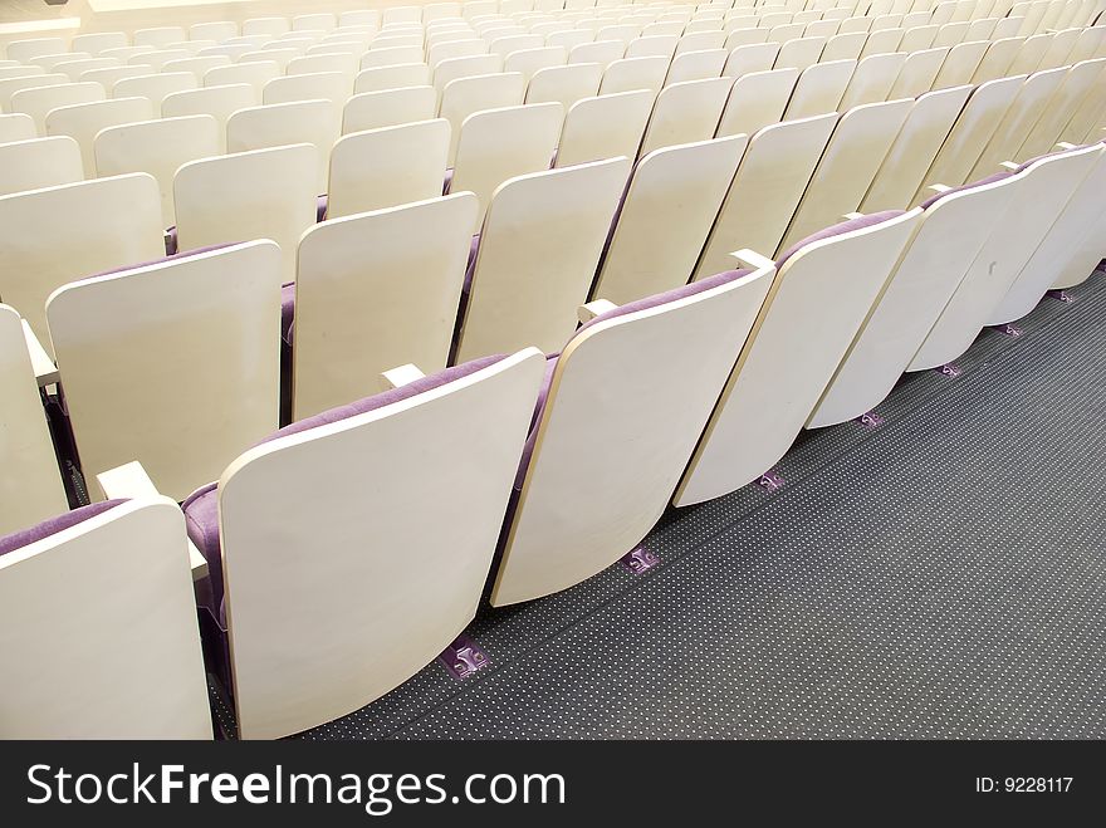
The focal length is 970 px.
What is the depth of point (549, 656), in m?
2.179
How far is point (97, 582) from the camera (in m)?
1.234
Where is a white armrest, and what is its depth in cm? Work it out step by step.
Pixel: (142, 489)
Edges: (113, 469), (206, 576)
Size in pixels = √((206 − 113)² + (576 − 469)²) = 142 px
True size ≈ 22.0 cm
Distance from the camera = focal length × true size ÷ size in pixels = 970 × 22.0 ÷ 142 = 150.3 cm
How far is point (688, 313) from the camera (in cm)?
170.1
